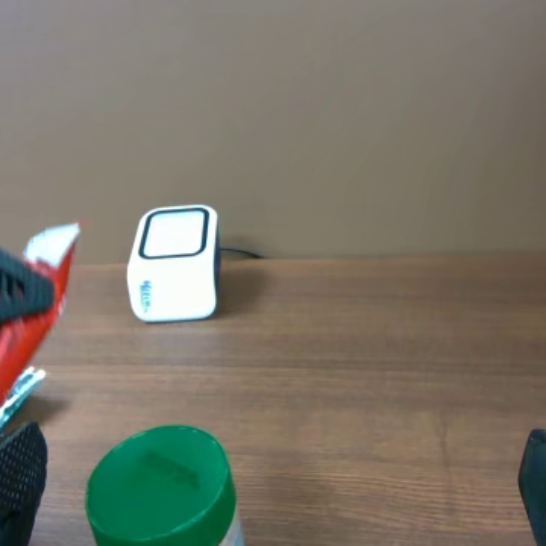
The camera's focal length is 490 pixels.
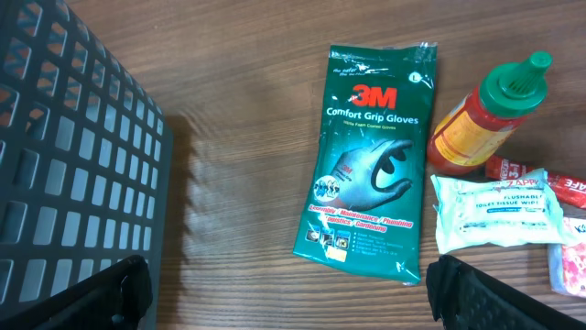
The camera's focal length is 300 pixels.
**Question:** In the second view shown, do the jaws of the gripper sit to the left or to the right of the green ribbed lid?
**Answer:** left

